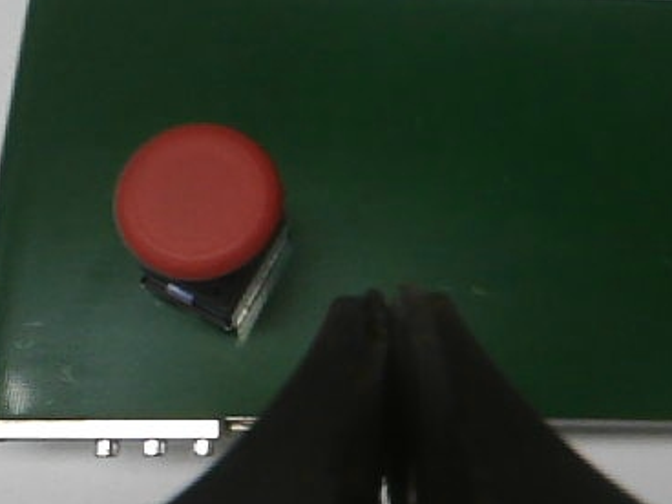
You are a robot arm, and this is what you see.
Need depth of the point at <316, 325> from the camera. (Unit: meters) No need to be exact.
0.28m.
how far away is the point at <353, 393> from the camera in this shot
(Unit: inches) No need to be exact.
4in.
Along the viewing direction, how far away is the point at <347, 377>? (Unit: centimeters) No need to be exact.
10cm.
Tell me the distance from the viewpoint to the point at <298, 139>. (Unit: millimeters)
295mm.
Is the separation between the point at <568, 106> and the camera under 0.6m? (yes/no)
Yes.
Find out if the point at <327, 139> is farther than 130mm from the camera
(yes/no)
Yes.
